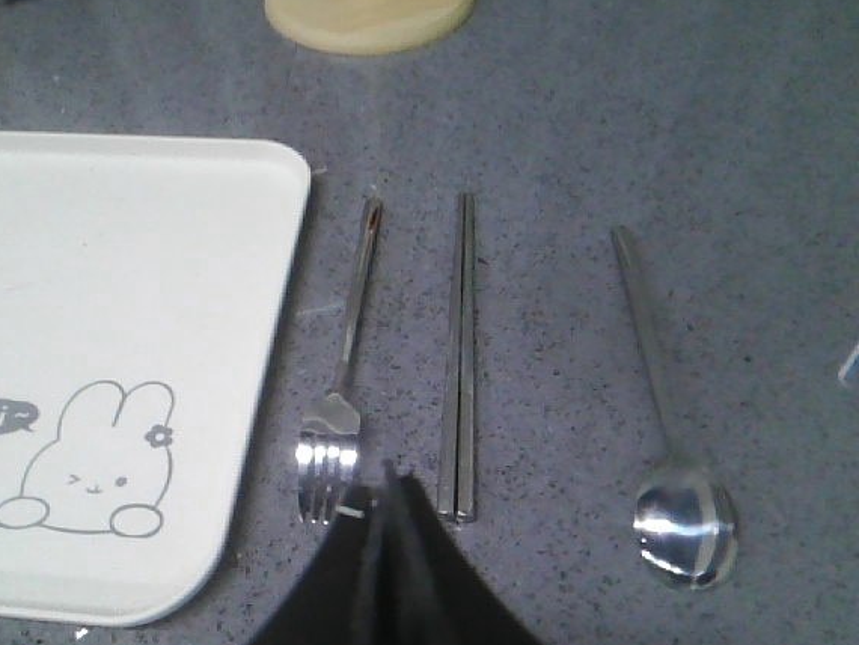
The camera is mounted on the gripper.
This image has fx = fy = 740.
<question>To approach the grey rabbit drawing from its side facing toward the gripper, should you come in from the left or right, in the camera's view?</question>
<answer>right</answer>
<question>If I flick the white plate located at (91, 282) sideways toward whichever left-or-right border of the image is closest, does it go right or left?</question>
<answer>left</answer>
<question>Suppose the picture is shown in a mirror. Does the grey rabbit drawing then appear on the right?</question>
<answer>yes</answer>
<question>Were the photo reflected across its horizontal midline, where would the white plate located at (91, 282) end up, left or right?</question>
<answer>left</answer>
